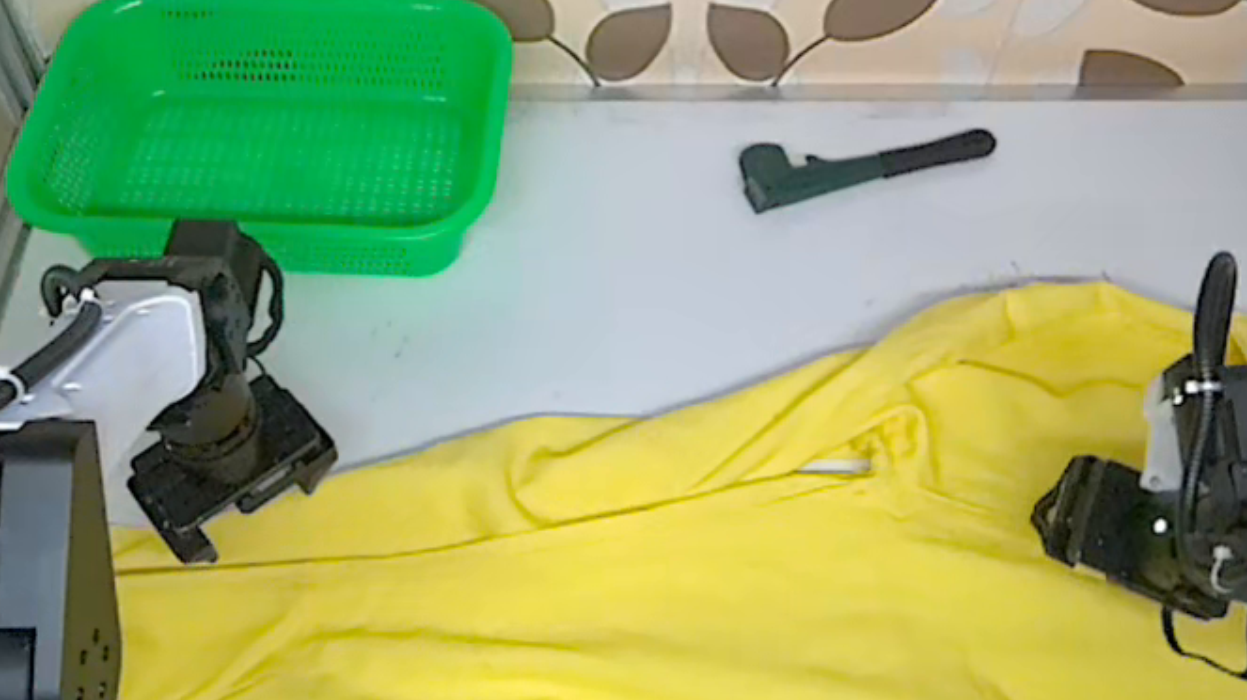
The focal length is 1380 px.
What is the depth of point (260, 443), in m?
0.84
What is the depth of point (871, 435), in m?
0.97
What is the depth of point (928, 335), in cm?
101.7
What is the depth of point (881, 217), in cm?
116.2
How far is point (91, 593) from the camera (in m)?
0.52
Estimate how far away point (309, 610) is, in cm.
91.7
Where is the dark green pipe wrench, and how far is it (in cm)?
(770, 177), 115.6 cm
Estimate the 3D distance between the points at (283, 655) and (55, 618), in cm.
41.7
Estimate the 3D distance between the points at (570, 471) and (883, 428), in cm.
22.4
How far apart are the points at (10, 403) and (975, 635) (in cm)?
63.3
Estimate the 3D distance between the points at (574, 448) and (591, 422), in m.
0.02
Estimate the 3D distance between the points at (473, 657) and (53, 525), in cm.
43.2
